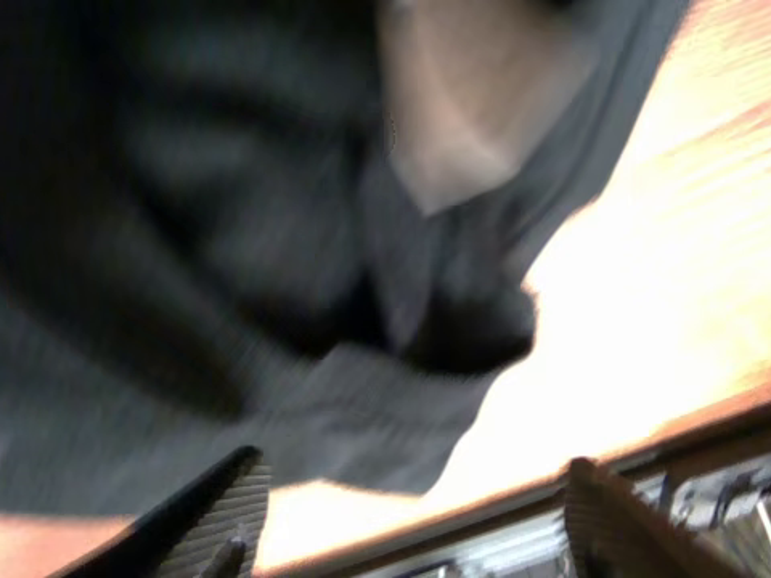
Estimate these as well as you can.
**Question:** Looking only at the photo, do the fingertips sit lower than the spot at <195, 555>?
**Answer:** No

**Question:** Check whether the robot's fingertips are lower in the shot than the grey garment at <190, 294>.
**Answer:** Yes

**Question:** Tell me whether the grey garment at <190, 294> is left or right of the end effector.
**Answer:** Left

